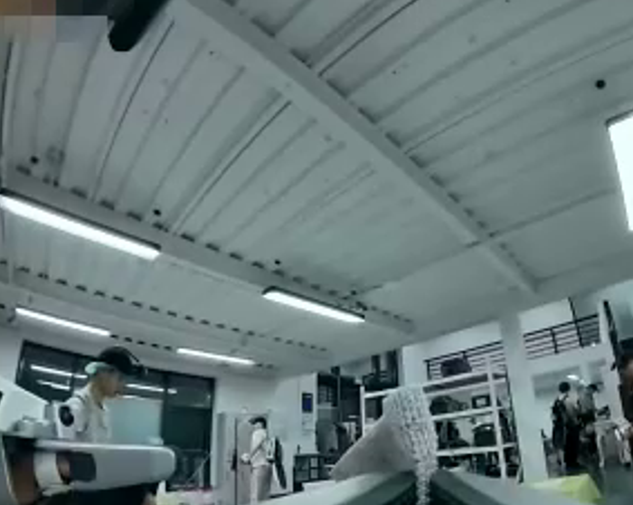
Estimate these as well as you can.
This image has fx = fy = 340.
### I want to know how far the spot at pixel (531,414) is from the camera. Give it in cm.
approximately 300.5 cm

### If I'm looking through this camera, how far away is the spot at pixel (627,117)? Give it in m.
approximately 1.181 m

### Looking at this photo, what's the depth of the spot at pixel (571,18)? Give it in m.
approximately 1.244 m

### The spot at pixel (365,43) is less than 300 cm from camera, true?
yes

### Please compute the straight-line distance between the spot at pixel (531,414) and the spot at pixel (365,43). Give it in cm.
approximately 388.5 cm

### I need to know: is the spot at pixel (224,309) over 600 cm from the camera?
no

